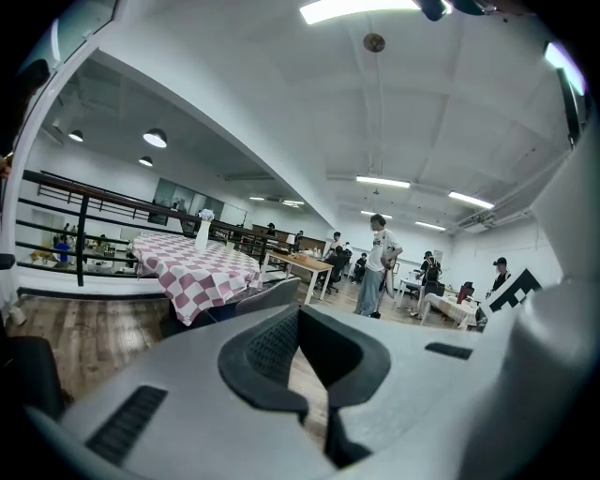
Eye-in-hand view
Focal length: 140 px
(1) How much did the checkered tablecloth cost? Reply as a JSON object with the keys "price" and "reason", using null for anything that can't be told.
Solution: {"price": null, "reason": "The photo doesn't show what the tablecloth cost."}
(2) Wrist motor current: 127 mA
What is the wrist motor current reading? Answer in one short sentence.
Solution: The wrist motor current is 127 mA.
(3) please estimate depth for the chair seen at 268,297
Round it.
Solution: 0.6 metres
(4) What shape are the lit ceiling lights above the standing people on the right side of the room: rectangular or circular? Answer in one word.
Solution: Rectangular
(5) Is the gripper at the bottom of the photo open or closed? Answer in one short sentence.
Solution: The gripper is open.
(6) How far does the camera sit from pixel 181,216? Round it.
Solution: 1.3 metres
